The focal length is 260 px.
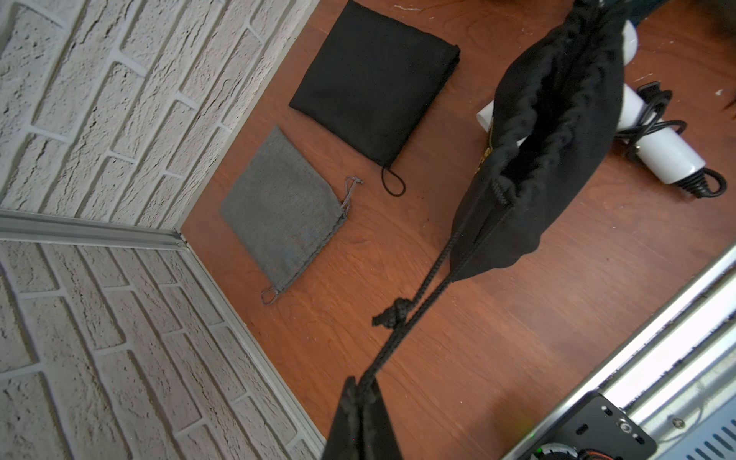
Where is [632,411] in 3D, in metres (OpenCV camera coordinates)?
(0.318, 0.190, 0.302)

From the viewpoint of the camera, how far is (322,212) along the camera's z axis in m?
0.454

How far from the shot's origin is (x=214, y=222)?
1.875 feet

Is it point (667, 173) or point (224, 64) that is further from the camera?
point (224, 64)

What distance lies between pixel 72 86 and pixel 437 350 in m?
0.654

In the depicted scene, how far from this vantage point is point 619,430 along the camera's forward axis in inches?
11.72

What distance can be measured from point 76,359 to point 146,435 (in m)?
0.130

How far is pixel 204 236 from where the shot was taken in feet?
1.901

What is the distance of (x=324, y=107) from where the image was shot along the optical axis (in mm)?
470

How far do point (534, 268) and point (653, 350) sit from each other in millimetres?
145

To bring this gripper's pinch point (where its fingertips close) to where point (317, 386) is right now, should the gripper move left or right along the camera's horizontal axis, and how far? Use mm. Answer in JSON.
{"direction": "left", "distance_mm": 76}

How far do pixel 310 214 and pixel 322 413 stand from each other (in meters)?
0.321

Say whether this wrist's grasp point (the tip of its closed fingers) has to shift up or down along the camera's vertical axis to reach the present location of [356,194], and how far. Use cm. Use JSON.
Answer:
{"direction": "up", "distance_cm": 12.0}

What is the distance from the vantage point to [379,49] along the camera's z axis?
439 millimetres

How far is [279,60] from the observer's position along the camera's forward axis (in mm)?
541

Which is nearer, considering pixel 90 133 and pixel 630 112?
pixel 630 112

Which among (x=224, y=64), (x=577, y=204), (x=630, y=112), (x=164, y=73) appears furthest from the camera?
(x=224, y=64)

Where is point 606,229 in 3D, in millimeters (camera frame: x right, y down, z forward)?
(308, -10, 324)

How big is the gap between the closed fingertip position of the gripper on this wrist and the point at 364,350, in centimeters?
34.6

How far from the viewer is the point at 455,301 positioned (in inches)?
14.85

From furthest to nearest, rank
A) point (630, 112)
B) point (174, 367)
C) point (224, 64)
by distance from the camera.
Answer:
point (224, 64) > point (174, 367) > point (630, 112)

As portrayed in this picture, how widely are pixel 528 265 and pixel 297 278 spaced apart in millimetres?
368

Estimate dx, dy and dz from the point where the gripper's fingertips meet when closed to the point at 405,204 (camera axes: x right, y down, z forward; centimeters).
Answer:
(7.0, -10.0, 31.9)

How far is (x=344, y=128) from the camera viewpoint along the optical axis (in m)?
0.451

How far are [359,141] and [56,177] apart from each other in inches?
19.81

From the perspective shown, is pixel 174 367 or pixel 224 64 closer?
pixel 174 367

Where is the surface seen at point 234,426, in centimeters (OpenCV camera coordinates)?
(-20.2, 27.9, 40.7)
